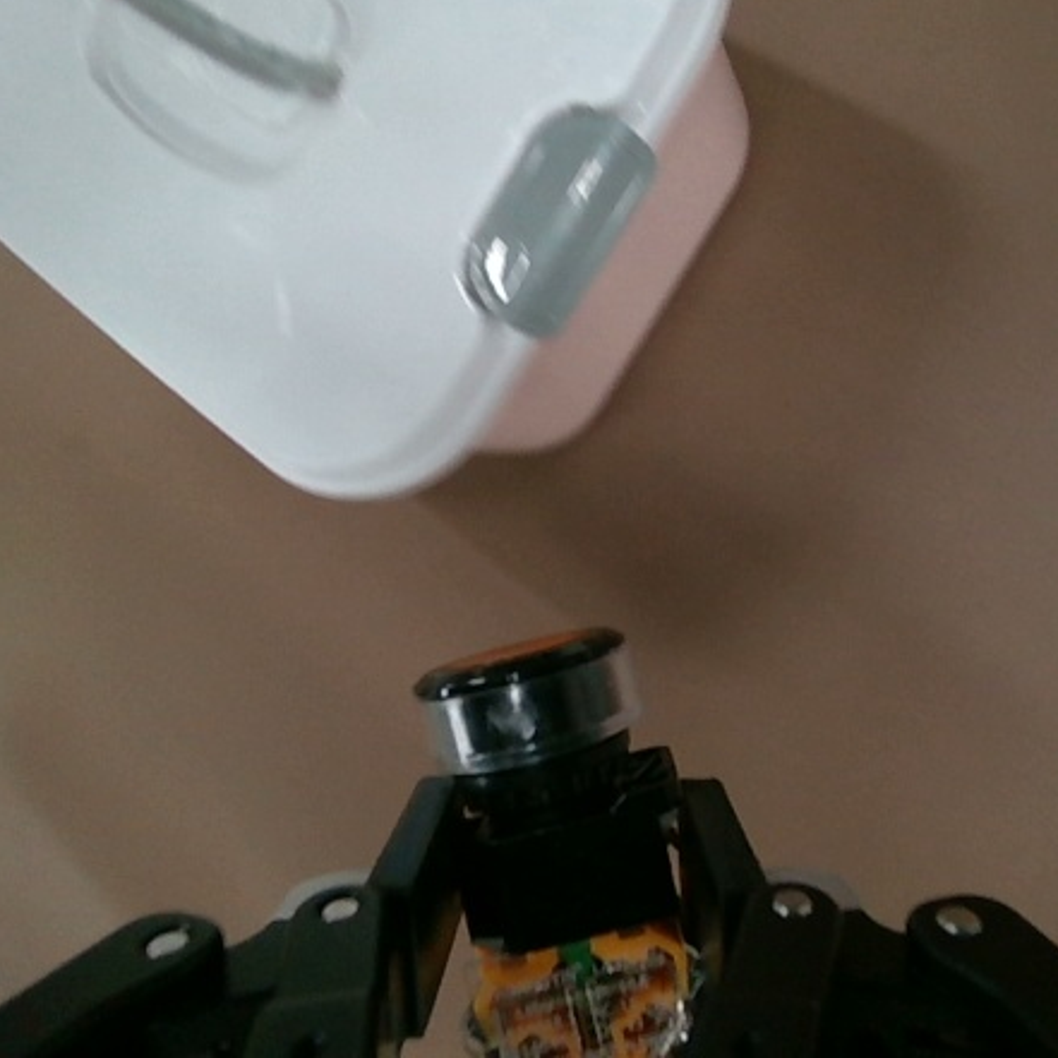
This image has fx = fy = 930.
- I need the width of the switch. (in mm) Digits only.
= 18
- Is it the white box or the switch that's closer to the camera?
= switch
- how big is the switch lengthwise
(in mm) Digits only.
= 32
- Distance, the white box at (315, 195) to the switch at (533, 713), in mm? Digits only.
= 228
